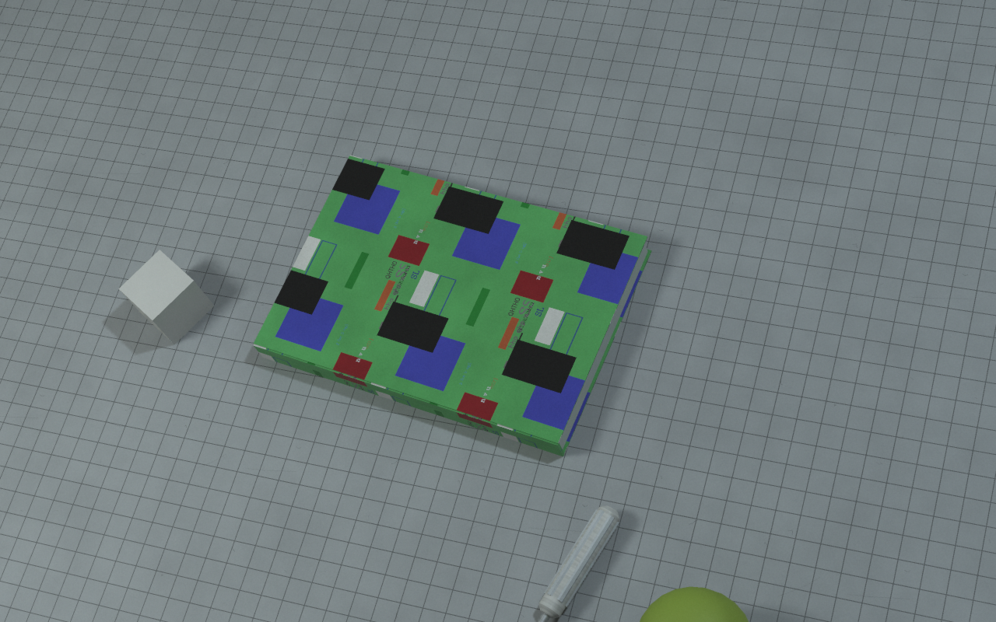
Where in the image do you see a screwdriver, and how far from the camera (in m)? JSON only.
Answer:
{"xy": [578, 563], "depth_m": 1.006}

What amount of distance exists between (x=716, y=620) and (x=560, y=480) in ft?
0.523

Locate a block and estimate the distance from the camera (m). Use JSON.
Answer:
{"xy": [166, 297], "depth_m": 1.126}

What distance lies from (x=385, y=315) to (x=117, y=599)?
0.817 feet

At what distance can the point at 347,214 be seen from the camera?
1.145 metres

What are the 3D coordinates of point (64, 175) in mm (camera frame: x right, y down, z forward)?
(-317, -99, 1240)

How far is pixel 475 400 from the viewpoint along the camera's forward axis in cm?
106.2

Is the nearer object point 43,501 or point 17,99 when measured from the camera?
point 43,501

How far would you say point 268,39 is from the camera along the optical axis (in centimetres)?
125.5

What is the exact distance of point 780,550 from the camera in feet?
3.272

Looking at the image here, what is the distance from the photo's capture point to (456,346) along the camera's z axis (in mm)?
1082

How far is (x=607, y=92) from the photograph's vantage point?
1168 millimetres

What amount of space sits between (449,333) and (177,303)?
0.188 metres

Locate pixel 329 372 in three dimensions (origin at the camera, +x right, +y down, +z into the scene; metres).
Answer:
(-0.109, 0.040, 1.099)

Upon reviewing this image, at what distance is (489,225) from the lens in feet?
3.665

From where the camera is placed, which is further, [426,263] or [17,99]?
[17,99]

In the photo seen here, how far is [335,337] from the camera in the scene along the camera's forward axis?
1105 mm

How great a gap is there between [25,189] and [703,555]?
57.4 cm

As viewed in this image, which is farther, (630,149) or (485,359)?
(630,149)
